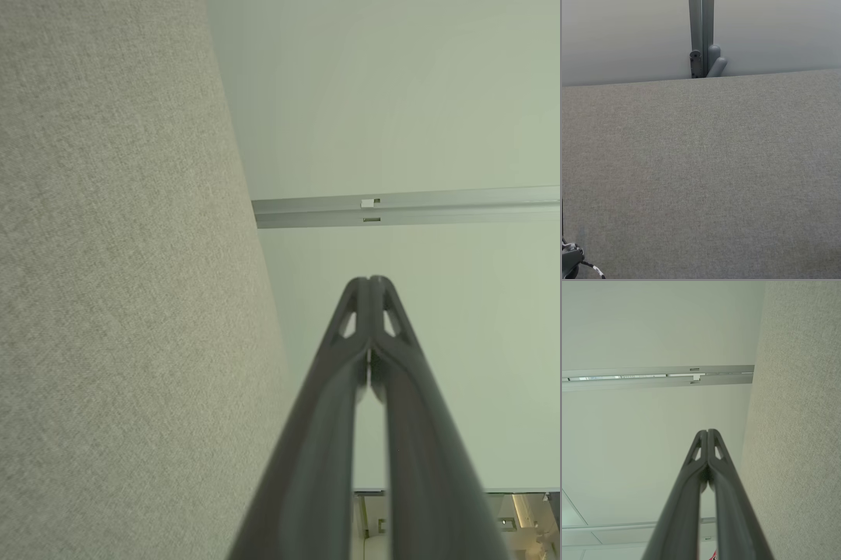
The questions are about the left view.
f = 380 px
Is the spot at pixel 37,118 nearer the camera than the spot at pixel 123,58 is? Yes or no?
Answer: Yes
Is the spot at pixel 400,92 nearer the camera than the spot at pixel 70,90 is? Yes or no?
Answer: No
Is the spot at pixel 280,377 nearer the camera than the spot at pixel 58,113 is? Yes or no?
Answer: No
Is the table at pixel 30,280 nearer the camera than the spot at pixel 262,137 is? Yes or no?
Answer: Yes
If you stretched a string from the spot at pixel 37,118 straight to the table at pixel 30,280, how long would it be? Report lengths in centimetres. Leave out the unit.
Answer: 6.8
